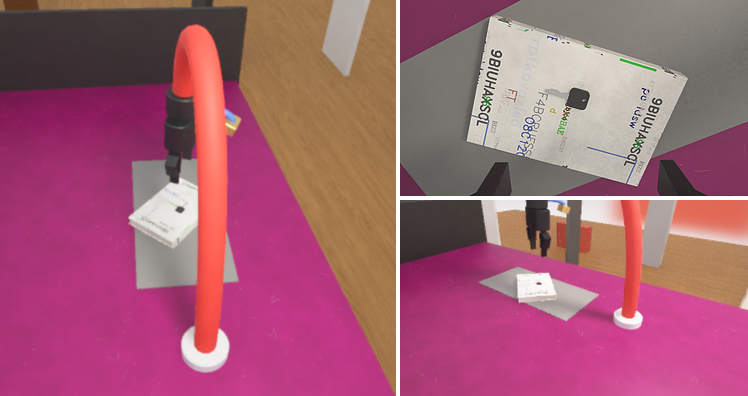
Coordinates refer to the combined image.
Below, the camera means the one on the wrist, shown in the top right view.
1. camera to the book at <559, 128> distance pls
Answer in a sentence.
Seen from the camera, the book at <559, 128> lies at a depth of 28.9 centimetres.
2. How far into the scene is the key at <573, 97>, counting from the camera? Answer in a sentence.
The key at <573, 97> appears at a camera distance of 27.3 centimetres.
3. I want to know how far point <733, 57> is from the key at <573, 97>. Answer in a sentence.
Point <733, 57> and the key at <573, 97> sit about 17.0 centimetres from each other.
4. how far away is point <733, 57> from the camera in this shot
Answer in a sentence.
The depth at point <733, 57> is 28.2 centimetres.
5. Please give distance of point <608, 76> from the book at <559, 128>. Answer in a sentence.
The Euclidean distance from point <608, 76> to the book at <559, 128> measures 7.5 centimetres.
